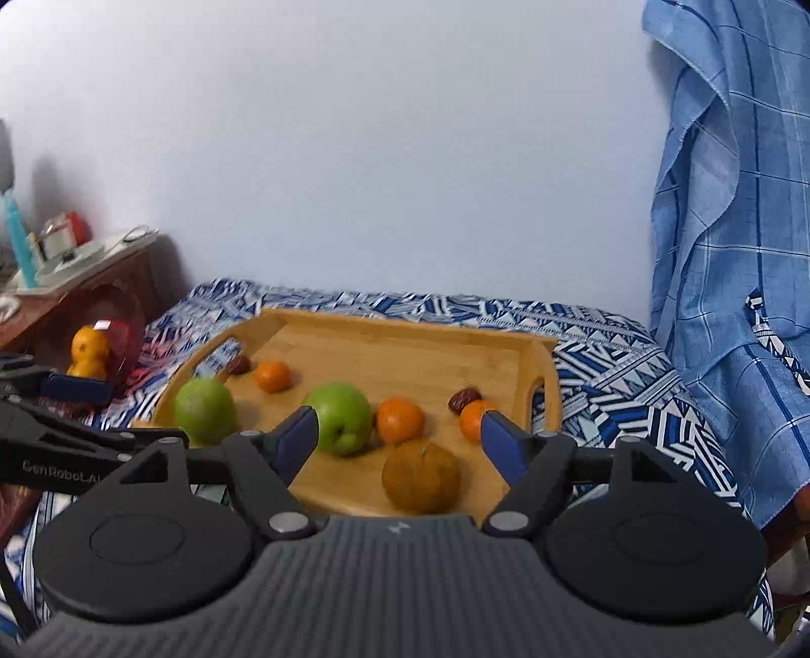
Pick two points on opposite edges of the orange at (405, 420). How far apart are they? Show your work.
Physical size ≈ 3.7 cm
Edge pixels: (375, 420), (424, 420)
Size in pixels = 424 − 375 = 49 px
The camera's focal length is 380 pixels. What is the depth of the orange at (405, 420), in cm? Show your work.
Distance = focal length × physical size / size in pixels = 380 × 3.7 / 49 = 28.7 cm
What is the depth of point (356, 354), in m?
0.415
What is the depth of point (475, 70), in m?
0.452
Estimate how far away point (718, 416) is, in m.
0.365
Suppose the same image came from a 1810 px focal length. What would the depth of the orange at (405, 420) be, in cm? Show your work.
Distance = focal length × physical size / size in pixels = 1810 × 3.7 / 49 = 136.7 cm
